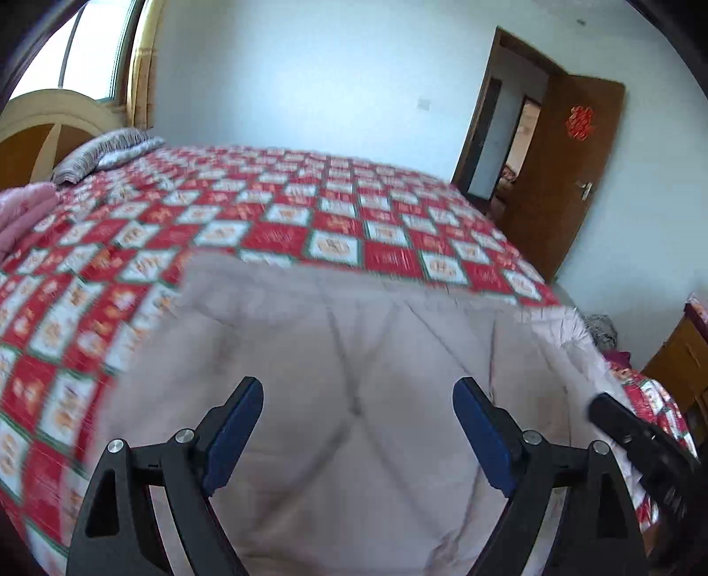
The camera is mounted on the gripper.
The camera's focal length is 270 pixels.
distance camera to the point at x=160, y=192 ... 0.43 m.
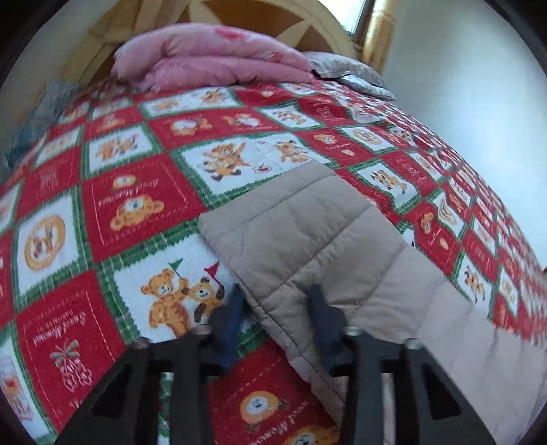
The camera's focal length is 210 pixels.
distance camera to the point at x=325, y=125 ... 0.28 m.
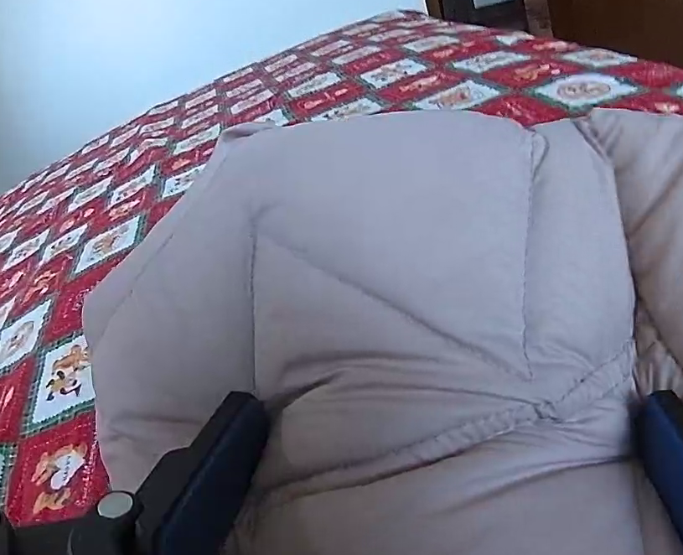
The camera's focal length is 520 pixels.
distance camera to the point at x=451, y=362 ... 0.11 m.
